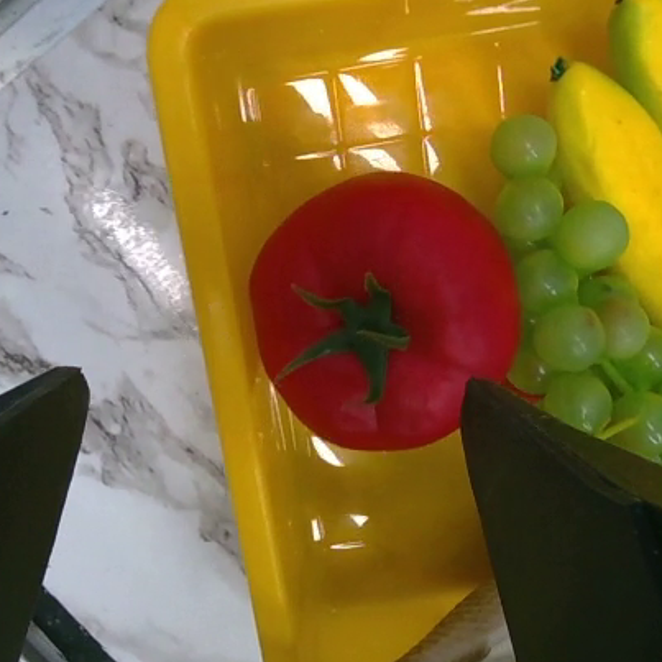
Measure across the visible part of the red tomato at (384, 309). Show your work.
Physical size ~ 7.6 cm
Opposite edges: (289, 405), (481, 213)
Size in the image = sqrt((481 - 289)**2 + (405 - 213)**2) = 272 px
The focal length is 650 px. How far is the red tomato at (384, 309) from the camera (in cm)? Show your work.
Distance from the camera = focal length * physical size / size in the image = 650 * 7.6 / 272 = 18.2 cm
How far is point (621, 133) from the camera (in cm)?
18.5
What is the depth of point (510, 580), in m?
0.113
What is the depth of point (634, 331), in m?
0.182
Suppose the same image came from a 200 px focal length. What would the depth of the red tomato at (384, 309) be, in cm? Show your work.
Distance from the camera = focal length * physical size / size in the image = 200 * 7.6 / 272 = 5.6 cm
